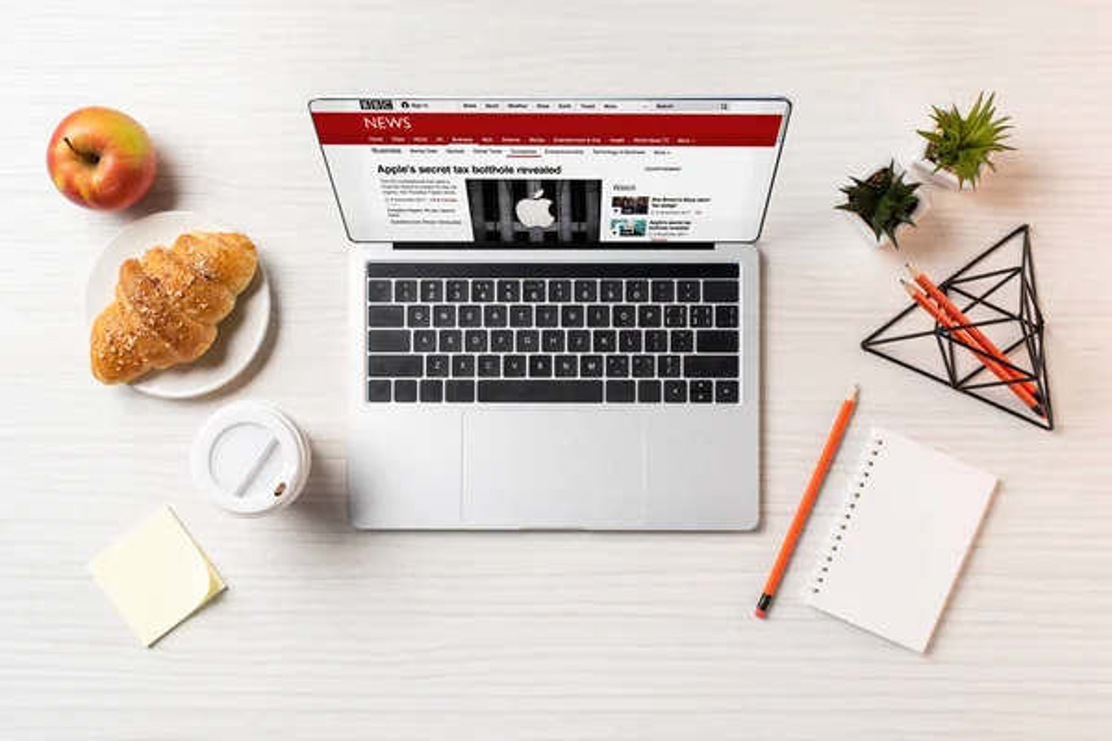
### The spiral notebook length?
Approx. 137 mm.

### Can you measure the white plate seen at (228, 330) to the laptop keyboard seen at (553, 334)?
Approx. 239 mm.

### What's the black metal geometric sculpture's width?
Approx. 134 mm.

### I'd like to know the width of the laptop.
Approx. 304 mm.

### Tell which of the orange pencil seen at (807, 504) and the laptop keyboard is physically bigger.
The laptop keyboard.

